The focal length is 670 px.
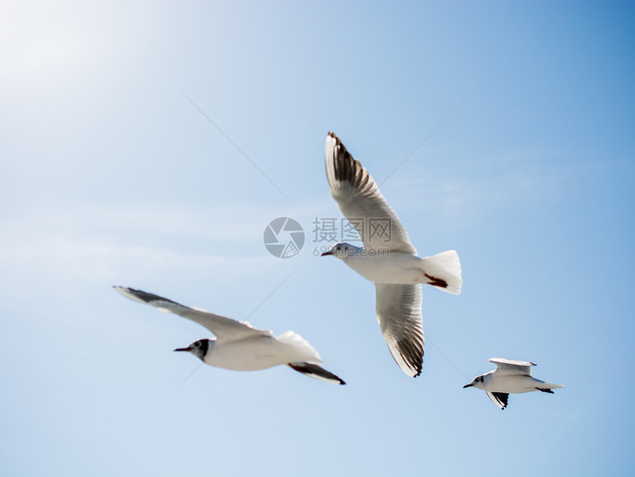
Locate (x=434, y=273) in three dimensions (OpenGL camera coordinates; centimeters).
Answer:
(137, -41, -786)

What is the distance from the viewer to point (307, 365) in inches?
286

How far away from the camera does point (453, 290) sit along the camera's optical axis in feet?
25.9

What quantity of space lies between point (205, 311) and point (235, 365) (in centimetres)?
115

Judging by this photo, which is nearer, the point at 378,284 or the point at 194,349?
the point at 194,349

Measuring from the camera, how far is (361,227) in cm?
783

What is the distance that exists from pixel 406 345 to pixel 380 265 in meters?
1.61

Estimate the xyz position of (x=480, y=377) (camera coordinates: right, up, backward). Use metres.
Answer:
(2.62, -2.23, -10.74)

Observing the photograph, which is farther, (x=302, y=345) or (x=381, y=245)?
(x=381, y=245)

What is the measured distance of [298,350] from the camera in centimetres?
635

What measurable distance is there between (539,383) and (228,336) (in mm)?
5217

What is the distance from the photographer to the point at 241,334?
6629 mm

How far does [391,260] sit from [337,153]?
1410 millimetres

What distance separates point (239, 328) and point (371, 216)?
2.14 m

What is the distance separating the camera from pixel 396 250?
7995 mm

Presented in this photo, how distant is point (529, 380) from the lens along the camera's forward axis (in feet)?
32.3

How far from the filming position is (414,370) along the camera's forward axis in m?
8.83

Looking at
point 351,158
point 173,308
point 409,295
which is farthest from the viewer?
point 409,295

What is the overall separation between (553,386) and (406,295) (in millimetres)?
2724

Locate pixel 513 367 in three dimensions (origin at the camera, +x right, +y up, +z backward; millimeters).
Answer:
(2878, -1894, -9818)

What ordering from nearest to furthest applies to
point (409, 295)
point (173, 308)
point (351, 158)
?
point (173, 308) < point (351, 158) < point (409, 295)

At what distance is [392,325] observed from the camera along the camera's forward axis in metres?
9.03

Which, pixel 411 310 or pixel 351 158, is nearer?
pixel 351 158
